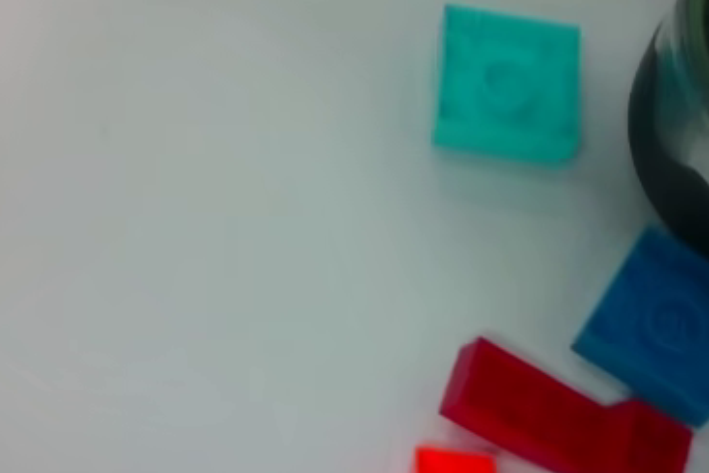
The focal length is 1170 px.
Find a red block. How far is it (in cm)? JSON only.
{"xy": [624, 448], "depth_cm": 23.4}
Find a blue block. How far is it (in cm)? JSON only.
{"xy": [509, 82], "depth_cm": 26.7}
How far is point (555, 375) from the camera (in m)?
0.248
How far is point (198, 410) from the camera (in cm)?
23.0
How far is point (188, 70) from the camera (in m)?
0.263
